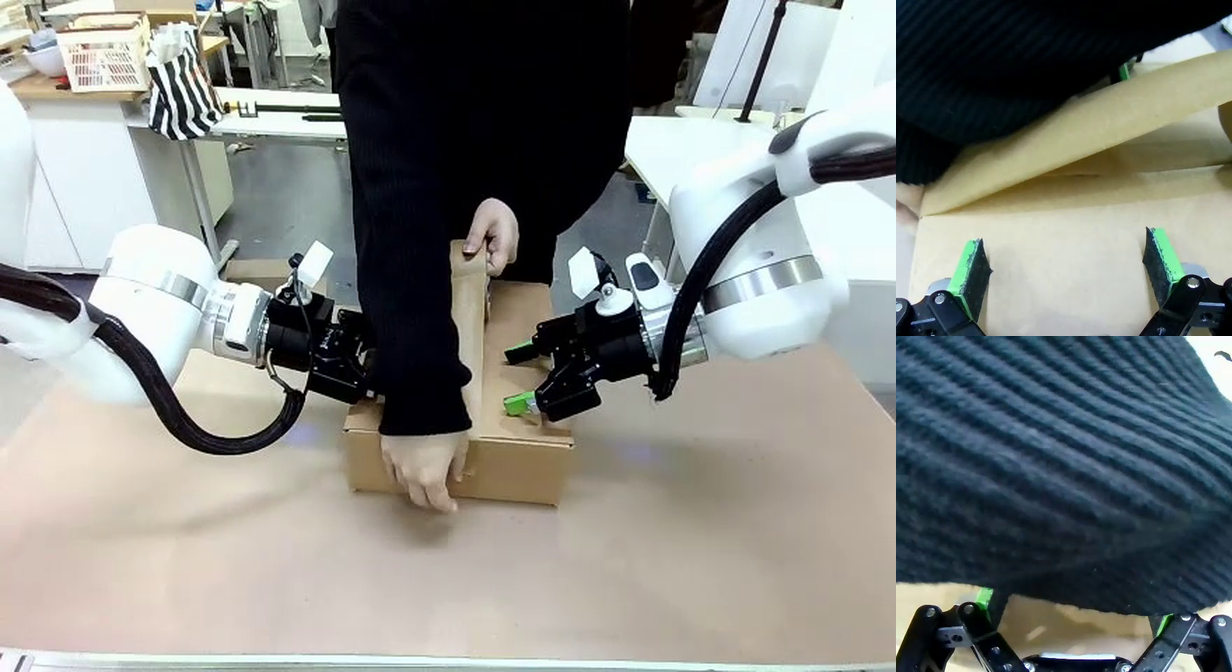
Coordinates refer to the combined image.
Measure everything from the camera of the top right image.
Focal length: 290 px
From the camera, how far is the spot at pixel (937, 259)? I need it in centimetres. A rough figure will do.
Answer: 15
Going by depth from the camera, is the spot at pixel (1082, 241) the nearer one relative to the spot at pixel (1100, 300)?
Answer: Nope.
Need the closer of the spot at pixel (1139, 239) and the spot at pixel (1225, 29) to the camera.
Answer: spot at pixel (1139, 239)
